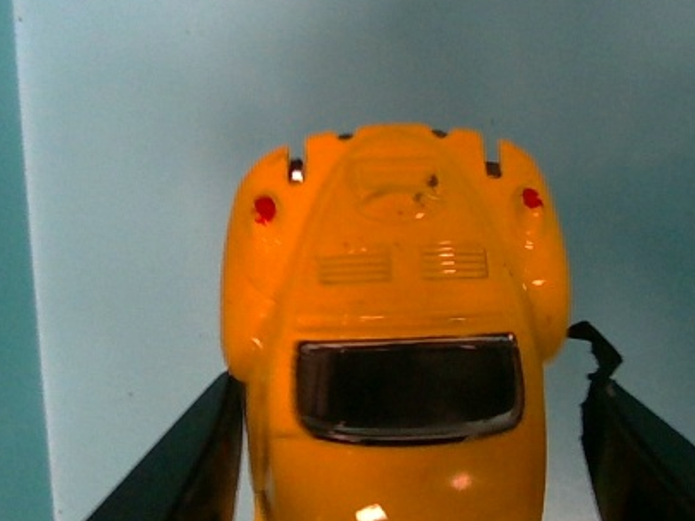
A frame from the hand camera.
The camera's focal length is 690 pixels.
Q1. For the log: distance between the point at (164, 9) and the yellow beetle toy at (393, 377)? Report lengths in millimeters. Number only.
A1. 150

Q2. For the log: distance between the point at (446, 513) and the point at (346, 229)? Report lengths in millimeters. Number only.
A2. 35

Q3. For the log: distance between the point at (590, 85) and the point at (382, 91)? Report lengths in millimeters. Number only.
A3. 51

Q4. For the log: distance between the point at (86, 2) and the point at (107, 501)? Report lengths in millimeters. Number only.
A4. 170

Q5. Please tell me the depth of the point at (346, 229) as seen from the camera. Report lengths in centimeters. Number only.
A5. 8.5

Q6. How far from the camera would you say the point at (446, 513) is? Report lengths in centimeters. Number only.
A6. 8.0

